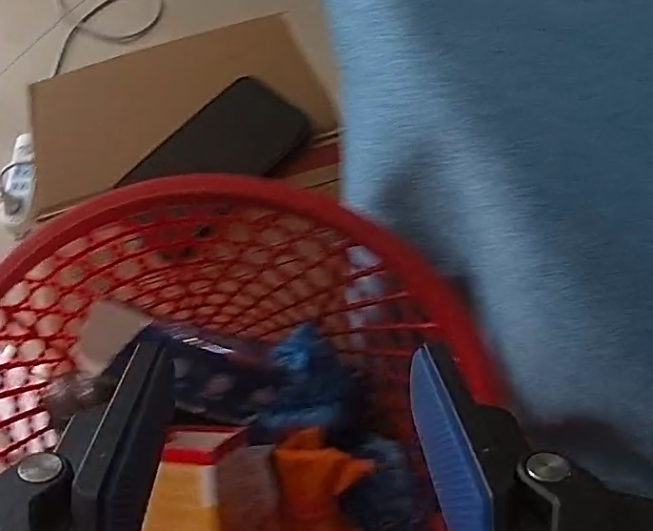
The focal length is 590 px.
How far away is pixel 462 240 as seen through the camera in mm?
225

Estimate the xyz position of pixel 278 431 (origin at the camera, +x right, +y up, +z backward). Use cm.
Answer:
(-2.2, -7.9, -26.9)

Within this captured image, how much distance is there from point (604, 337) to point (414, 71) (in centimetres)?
12.2

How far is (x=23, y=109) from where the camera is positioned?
89.8 cm

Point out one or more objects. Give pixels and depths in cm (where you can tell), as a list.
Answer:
- red mesh basket [24,316]
- blue-clothed table [623,125]: 20.6 cm
- white power strip [19,173]
- flat cardboard sheet [138,115]: 40.3 cm
- blue box [214,373]: 26.1 cm

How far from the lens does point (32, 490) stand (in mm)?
67

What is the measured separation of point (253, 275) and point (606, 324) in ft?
0.56

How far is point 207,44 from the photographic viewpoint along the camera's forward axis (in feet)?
1.42

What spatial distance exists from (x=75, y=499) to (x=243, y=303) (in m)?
0.25

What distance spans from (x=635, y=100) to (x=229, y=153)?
26.7 centimetres

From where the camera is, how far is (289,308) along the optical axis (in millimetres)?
308

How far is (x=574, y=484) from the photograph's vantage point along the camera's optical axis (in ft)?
0.23

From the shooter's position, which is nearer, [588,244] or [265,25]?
[588,244]

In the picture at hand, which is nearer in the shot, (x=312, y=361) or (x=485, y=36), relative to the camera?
(x=485, y=36)

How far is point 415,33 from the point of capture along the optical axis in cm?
21.5

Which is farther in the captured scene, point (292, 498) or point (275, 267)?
point (275, 267)

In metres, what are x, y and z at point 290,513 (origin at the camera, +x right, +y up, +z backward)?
(-0.015, -0.114, -0.251)

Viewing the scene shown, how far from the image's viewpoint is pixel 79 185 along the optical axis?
1.242 ft
